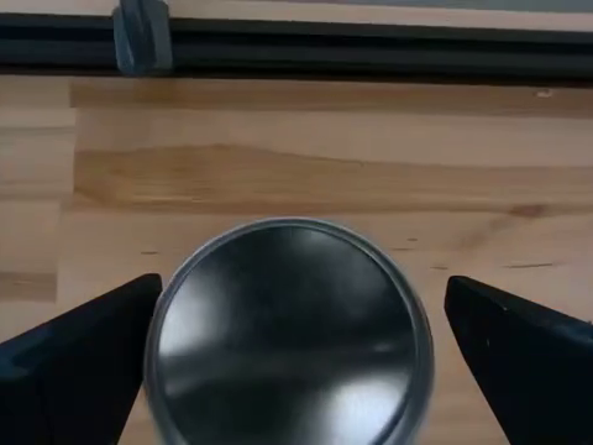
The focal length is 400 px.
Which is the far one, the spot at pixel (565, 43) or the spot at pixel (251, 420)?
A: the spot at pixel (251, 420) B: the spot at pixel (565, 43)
B

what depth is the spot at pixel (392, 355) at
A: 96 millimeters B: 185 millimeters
A

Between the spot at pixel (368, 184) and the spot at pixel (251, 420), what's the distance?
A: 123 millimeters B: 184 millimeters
A

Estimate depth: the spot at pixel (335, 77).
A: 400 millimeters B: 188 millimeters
B

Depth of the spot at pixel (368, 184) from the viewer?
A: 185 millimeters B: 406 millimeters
A

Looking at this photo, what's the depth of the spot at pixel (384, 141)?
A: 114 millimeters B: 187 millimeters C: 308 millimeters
B

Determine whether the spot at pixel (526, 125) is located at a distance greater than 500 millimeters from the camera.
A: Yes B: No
B

